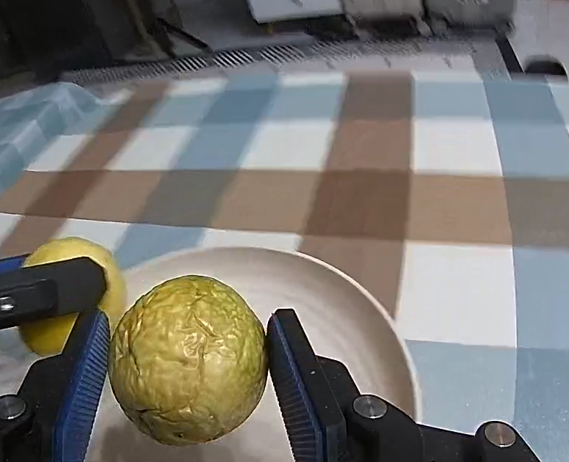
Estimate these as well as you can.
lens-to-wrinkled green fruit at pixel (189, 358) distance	10.0 cm.
